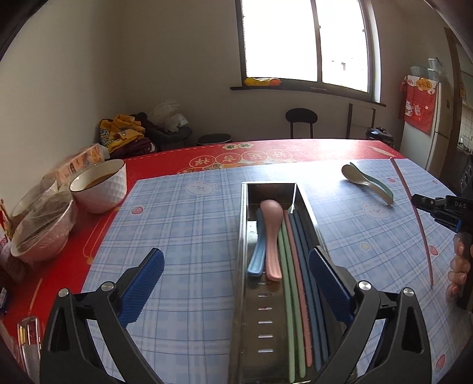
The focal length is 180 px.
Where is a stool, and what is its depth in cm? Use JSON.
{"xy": [215, 138], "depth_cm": 116.7}
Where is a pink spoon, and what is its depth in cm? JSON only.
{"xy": [271, 209], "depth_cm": 25.8}
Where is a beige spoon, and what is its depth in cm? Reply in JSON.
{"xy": [350, 172], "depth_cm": 36.0}
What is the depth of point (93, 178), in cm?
35.7
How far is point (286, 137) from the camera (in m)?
1.333
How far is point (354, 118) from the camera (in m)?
1.283
